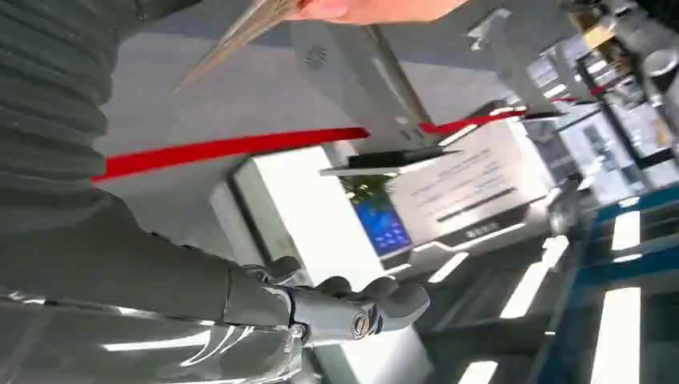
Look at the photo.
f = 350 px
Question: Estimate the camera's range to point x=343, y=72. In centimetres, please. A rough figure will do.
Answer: Around 119 centimetres.

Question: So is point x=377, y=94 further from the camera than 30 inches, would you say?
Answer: Yes.

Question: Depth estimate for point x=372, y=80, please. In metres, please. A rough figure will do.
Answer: Around 1.18 metres.

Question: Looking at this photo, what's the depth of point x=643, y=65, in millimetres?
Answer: Around 1149 millimetres.

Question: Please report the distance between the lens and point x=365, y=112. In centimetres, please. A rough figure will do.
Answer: Around 118 centimetres.

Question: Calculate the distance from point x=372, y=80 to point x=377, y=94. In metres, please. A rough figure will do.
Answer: Around 0.05 metres.

